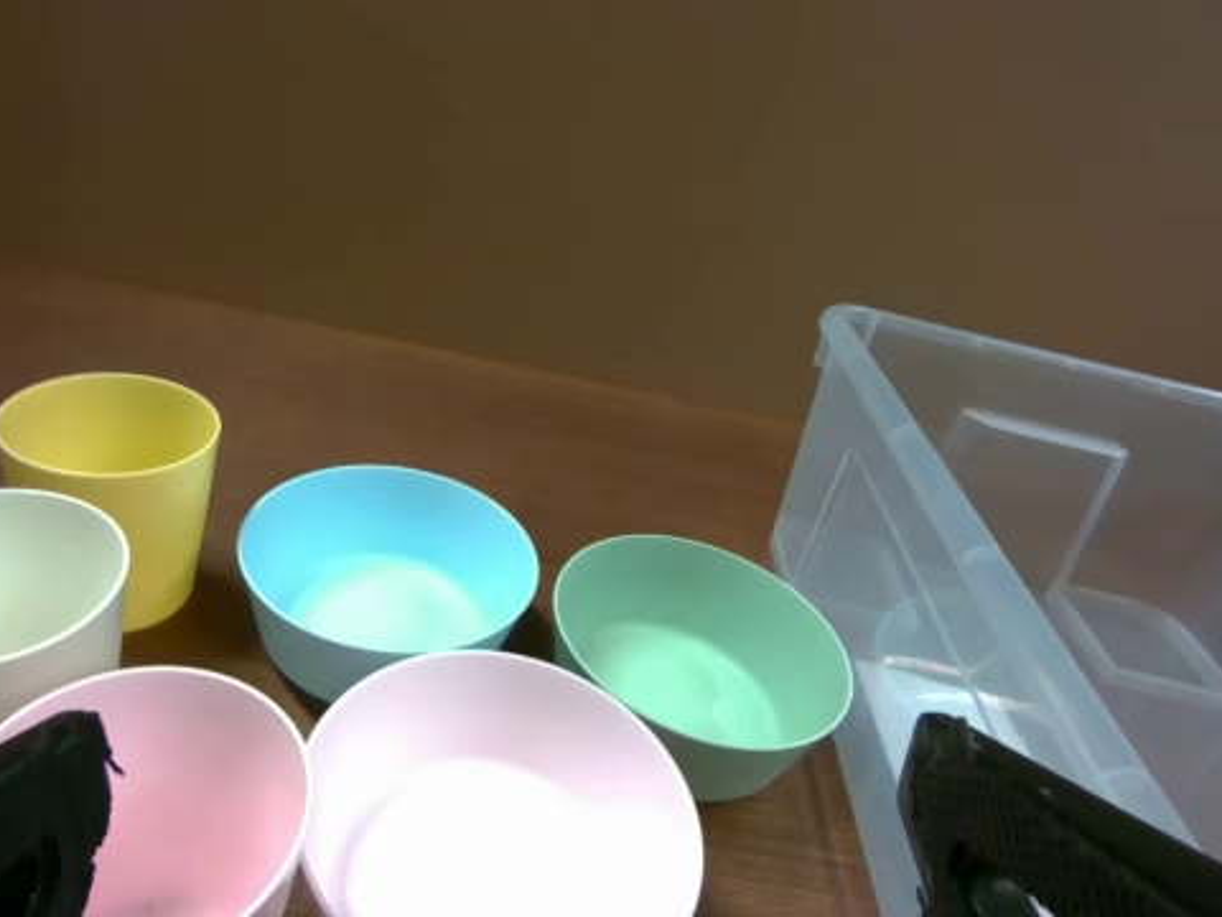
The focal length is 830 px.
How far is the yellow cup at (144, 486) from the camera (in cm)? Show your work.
True span ≈ 8.6 cm
Opposite edges: (56, 377), (197, 551)
Span in pixels = √((197 - 56)² + (551 - 377)²) = 224 px
Depth = focal length · true span / span in pixels = 830 · 8.6 / 224 = 31.9 cm
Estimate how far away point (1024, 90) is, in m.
0.51
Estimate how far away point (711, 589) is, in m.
0.38
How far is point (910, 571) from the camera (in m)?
0.29
